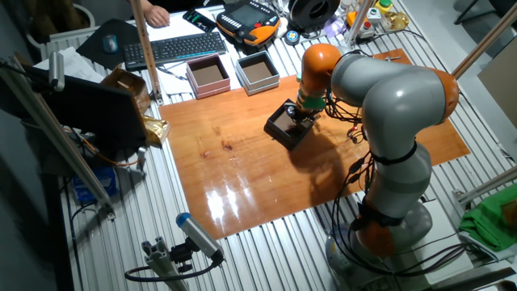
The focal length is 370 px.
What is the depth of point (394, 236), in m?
0.930
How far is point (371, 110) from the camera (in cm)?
77.6
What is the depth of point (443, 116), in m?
0.783
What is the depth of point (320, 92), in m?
1.200
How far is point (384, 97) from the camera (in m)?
0.760
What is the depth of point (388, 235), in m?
0.929
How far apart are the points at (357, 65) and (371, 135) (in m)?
0.218
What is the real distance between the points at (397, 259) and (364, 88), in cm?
45.9
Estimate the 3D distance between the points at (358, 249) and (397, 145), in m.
0.341
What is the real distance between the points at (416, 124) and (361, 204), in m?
0.298
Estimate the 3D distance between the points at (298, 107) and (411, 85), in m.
0.619
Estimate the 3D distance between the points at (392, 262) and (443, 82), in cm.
49.8
